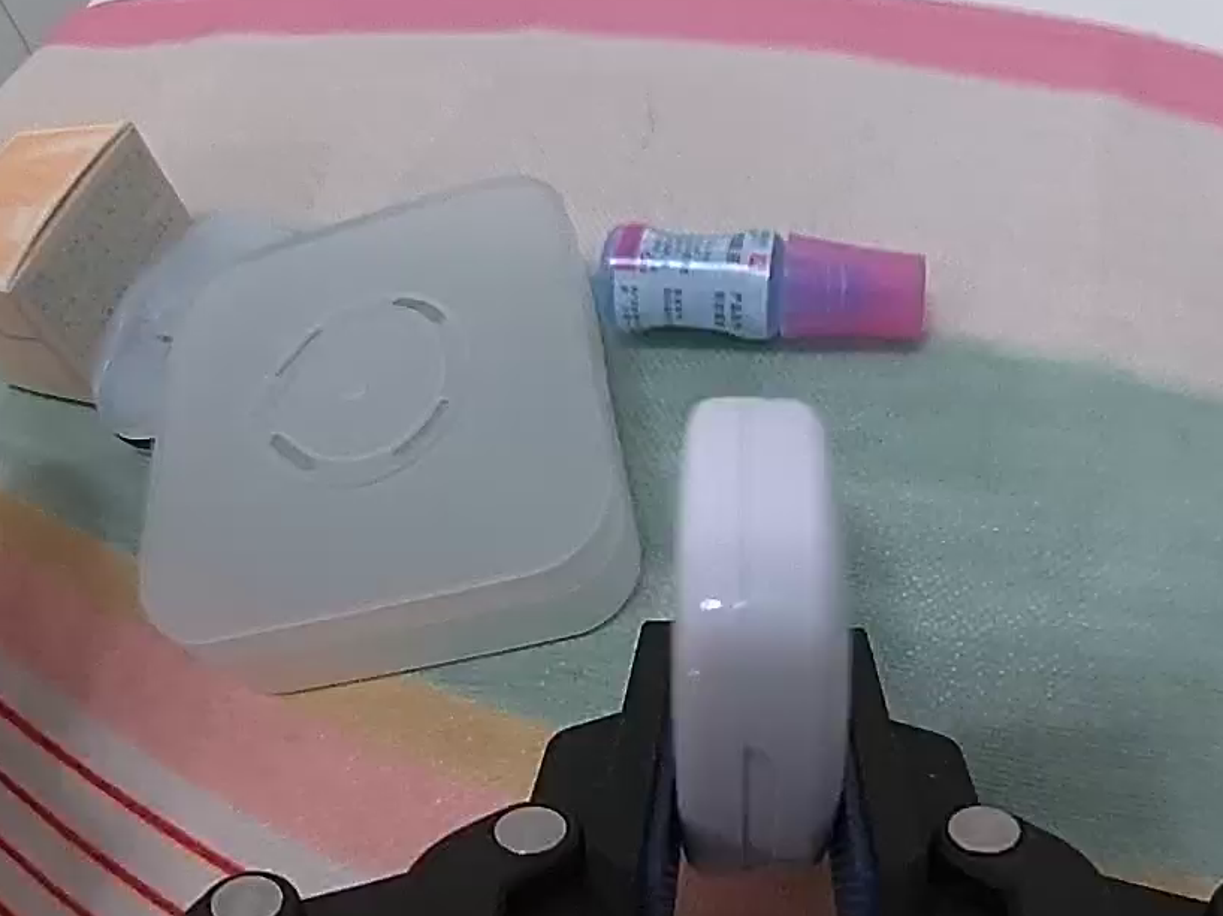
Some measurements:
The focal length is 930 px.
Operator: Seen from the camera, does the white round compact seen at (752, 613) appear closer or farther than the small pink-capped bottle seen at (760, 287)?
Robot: closer
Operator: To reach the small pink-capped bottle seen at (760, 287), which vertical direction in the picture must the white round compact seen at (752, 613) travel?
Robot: up
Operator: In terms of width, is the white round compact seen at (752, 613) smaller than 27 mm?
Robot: yep
